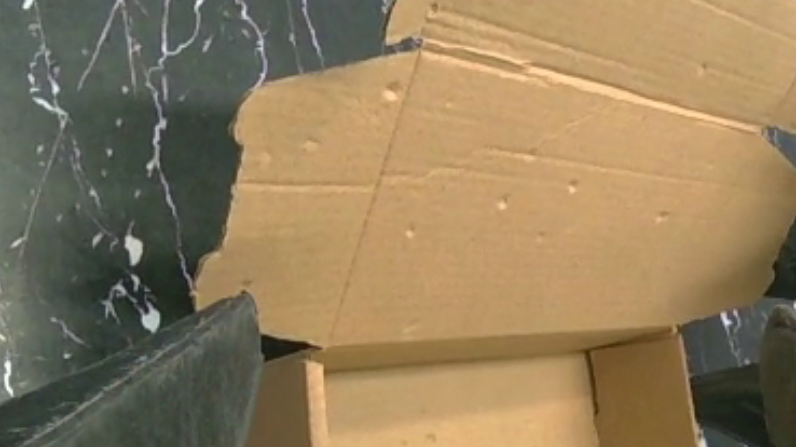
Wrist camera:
Euclidean distance to the cardboard at <490, 212> from fingertips - 0.113 m
